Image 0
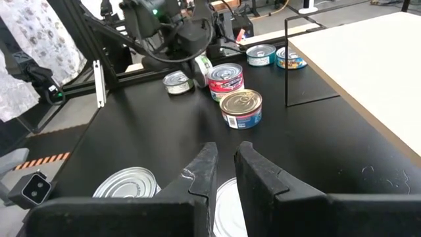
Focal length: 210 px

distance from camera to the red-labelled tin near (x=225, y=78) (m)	0.486
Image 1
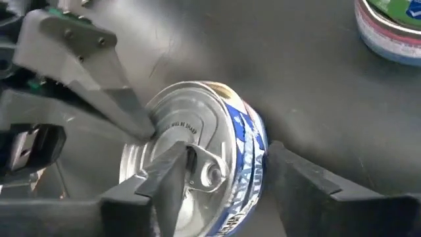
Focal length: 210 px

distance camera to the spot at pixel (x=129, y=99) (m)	0.133
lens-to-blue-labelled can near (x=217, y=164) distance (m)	0.102
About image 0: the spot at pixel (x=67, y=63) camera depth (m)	2.578
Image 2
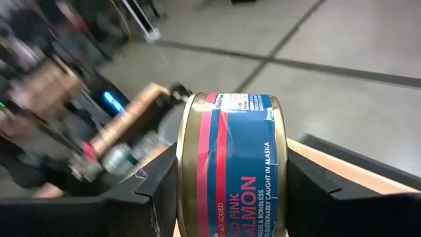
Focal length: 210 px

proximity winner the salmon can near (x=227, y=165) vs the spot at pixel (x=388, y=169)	salmon can near (x=227, y=165)
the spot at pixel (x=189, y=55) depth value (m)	2.780
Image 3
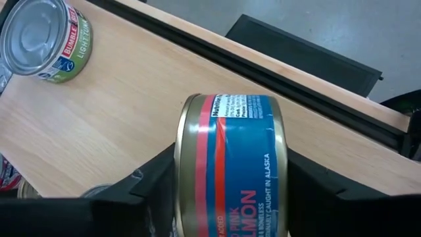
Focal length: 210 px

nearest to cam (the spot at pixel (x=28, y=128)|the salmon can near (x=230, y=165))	salmon can near (x=230, y=165)
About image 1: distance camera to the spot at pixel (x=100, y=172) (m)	0.273
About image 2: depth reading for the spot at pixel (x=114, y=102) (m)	2.170
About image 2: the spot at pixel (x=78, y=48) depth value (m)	3.662
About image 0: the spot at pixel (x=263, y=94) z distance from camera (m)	0.515
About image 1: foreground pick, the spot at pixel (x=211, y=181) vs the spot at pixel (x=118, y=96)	spot at pixel (x=211, y=181)
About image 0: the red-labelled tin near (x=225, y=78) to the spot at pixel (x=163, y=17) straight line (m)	0.174
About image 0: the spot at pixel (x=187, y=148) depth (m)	0.430
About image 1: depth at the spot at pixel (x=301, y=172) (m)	0.075
